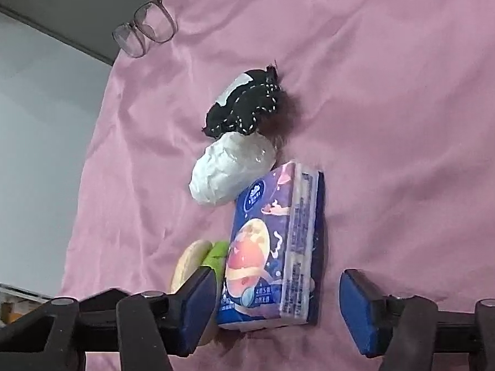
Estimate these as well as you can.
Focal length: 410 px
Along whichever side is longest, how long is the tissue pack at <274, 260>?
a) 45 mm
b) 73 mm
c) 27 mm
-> b
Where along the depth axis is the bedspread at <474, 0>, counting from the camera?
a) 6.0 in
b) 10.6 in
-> a
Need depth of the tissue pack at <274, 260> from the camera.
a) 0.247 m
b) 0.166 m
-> b
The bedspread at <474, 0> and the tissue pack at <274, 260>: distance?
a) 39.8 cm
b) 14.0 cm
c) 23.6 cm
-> b
